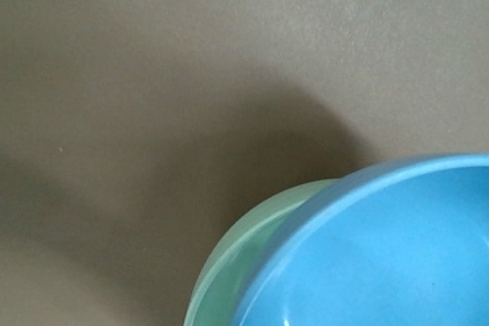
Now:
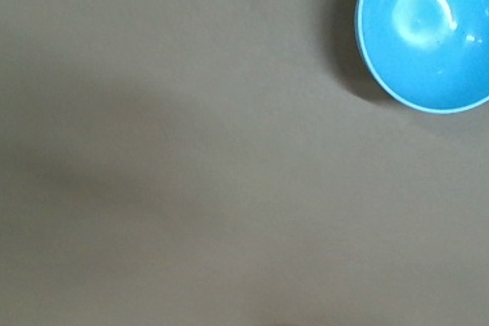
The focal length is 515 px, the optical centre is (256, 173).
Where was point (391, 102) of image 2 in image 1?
out of view
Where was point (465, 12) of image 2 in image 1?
out of view
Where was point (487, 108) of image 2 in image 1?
out of view
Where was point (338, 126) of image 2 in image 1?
out of view
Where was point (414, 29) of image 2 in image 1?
out of view
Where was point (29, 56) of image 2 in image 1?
out of view
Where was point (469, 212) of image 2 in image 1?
out of view
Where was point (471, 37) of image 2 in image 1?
out of view
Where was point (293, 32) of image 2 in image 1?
out of view
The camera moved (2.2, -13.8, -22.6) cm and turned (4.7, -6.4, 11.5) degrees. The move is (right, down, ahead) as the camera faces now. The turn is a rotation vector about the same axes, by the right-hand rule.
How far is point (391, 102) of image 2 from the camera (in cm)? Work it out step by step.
Match in image 1: out of view, so can't triangulate
Depth by eye ≈ 42.4 cm
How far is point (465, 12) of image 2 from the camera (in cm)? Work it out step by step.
Match in image 1: out of view, so can't triangulate
Depth by eye ≈ 39.3 cm
